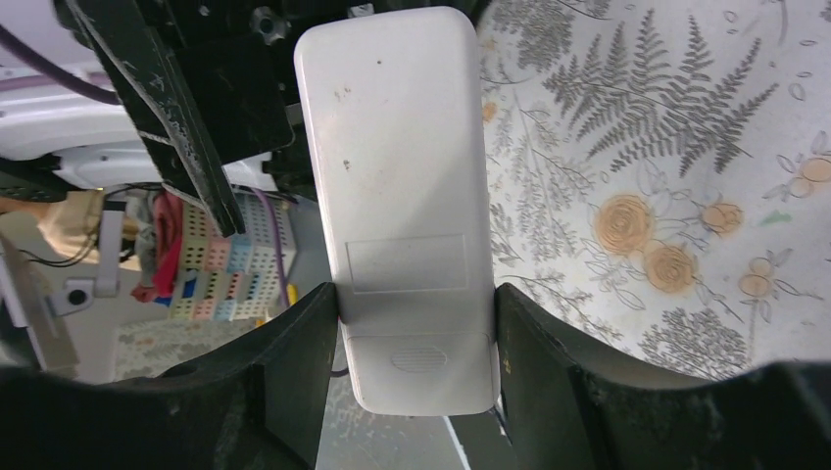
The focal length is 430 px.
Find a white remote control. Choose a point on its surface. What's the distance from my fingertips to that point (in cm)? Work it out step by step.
Where the fingertips would meet: at (417, 292), depth ≈ 14.9 cm
White remote control: at (388, 64), depth ≈ 11.6 cm
Forward = object depth - fingertip depth = 11.6 - 14.9 = -3.3 cm
Right of the fingertips ≈ -0.8 cm
Down from the fingertips ≈ -6.7 cm
Total distance = √(forward² + right² + down²) = √((-3.3)² + (-0.8)² + (-6.7)²) = 7.5 cm
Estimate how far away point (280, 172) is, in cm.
42.4
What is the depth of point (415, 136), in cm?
12.0
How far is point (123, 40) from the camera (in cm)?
13.5
